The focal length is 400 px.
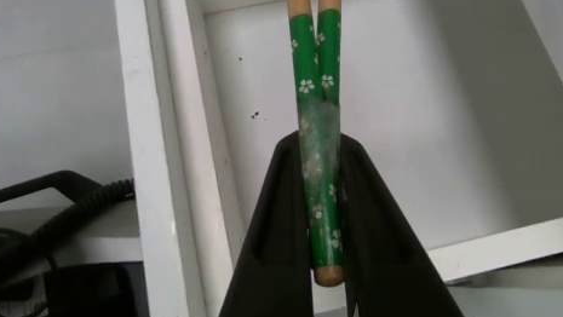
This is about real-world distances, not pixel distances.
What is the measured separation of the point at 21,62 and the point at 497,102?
3.053 feet

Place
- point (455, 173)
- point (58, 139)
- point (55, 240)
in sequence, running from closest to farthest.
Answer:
point (455, 173)
point (55, 240)
point (58, 139)

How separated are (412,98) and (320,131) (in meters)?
0.310

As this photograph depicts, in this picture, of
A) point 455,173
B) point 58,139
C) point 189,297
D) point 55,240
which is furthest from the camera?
point 58,139

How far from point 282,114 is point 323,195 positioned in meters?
0.290

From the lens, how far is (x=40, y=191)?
581mm

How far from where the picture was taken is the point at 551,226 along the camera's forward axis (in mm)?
215

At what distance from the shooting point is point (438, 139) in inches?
14.82

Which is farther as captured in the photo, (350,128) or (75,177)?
(75,177)

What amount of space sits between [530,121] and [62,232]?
56.2 cm

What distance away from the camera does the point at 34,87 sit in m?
0.839

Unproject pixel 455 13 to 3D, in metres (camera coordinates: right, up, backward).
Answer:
(0.189, 0.157, -0.417)

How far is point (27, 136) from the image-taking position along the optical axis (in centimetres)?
80.9

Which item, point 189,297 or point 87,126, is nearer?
point 189,297

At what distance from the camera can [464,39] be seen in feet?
1.338

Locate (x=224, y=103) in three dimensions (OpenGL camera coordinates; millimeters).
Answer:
(-57, 55, -394)

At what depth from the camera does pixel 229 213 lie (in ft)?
0.865

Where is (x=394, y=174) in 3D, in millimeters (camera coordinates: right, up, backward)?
(106, -16, -368)

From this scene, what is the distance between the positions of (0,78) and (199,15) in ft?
2.347

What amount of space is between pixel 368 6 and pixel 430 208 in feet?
0.743

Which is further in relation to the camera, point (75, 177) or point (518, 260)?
point (75, 177)

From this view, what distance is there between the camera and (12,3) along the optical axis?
0.907m

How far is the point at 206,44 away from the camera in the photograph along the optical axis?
38.8cm
